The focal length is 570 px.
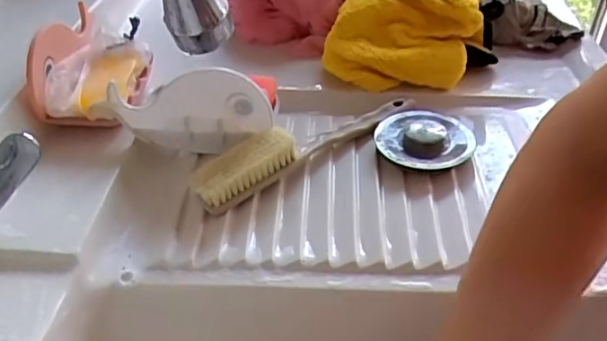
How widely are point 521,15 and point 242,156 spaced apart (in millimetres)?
366

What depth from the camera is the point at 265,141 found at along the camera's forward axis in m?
0.47

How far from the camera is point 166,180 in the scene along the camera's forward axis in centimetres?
57.7

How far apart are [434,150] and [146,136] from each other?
0.831 ft

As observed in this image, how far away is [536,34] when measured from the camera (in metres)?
0.63

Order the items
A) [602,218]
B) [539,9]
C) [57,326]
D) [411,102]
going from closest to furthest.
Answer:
[602,218] < [57,326] < [411,102] < [539,9]

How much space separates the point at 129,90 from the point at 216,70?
11.1cm

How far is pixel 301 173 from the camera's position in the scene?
0.50 meters

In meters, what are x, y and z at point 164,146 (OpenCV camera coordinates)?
(-0.128, -0.022, 0.518)

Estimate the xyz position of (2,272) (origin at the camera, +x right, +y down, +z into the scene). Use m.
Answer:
(-0.221, 0.075, 0.403)

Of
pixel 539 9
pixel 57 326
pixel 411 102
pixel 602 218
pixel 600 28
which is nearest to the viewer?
pixel 602 218

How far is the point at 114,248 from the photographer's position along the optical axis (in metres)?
0.43

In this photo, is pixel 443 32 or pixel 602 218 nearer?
pixel 602 218

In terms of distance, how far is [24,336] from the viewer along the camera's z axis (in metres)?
0.36

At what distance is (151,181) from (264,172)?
0.18 metres

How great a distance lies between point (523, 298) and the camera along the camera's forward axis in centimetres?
32.8

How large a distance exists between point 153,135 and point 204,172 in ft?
0.28

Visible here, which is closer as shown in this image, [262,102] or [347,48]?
[262,102]

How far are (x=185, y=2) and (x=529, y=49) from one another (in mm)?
429

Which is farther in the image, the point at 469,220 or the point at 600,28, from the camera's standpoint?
the point at 600,28

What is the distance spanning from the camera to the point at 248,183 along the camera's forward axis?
1.502ft

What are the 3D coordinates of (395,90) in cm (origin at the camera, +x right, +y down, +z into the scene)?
(9.0, -7.9, 57.1)

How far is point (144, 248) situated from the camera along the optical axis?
1.415 feet
